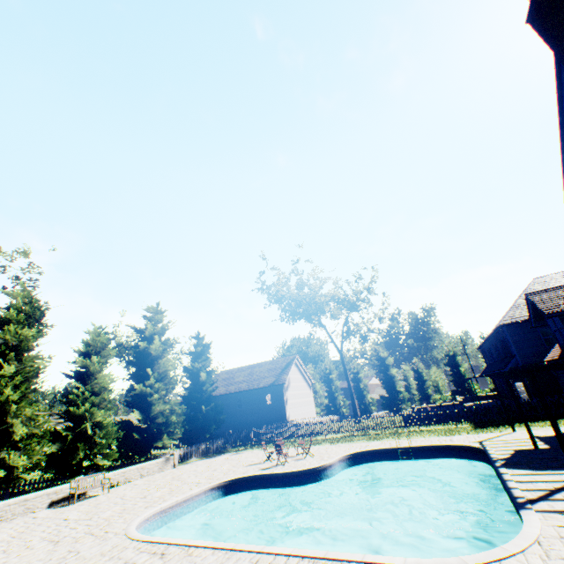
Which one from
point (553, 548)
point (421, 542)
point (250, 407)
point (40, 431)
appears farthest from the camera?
point (250, 407)

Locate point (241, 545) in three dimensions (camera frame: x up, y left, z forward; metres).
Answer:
(-6.72, 1.05, 7.20)

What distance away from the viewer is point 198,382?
31141 millimetres

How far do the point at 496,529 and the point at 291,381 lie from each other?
106ft

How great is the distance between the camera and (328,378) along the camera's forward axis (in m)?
56.0

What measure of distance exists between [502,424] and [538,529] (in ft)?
55.3

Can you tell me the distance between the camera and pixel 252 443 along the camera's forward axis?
27938mm

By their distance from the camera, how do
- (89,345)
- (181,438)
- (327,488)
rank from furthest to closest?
1. (181,438)
2. (89,345)
3. (327,488)

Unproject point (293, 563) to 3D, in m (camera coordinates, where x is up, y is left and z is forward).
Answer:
(-6.10, -0.26, 6.11)

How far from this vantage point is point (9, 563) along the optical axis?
27.0 feet

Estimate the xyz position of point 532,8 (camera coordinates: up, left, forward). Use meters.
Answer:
(7.39, -6.78, 7.62)

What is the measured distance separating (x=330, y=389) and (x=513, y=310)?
36.5 metres

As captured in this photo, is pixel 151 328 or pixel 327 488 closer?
pixel 327 488

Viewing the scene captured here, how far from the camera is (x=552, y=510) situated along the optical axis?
675 cm

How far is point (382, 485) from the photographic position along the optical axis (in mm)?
16281

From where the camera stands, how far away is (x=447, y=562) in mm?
5312

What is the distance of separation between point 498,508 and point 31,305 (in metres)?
26.8

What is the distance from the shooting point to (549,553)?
5211 millimetres

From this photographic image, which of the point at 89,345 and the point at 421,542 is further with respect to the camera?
the point at 89,345

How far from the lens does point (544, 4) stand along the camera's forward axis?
23.6 ft

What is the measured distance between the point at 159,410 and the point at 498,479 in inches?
914

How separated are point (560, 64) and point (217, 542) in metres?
15.8

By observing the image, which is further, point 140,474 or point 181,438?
point 181,438
